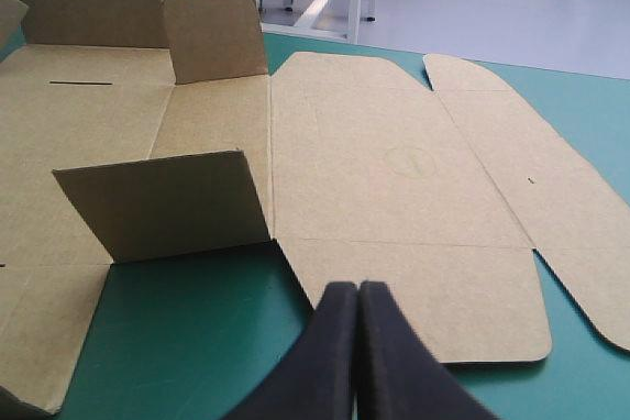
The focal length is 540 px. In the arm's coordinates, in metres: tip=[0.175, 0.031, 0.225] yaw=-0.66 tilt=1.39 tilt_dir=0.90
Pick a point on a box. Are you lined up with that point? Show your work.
Box: pixel (418, 169)
Spot straight below the gripper: below the image
Error right in the image ≈ 0.062 m
Error up in the image ≈ 0.306 m
Image right, in the arm's axes = (cos(yaw), sin(yaw)) = (cos(-0.66), sin(-0.66)) = (0.790, -0.613)
Image up, in the arm's axes = (-sin(yaw), cos(yaw)) = (0.613, 0.790)
Move = error right × image right + error up × image up = 0.062 × (0.790, -0.613) + 0.306 × (0.613, 0.790) = (0.237, 0.204) m
Target = tip + move = (0.175, 0.031) + (0.237, 0.204) = (0.412, 0.235) m
Length of the move = √(0.237² + 0.204²) = 0.313 m
Lined up (within 0.02 m)? 0.313 ≥ 0.02, so no
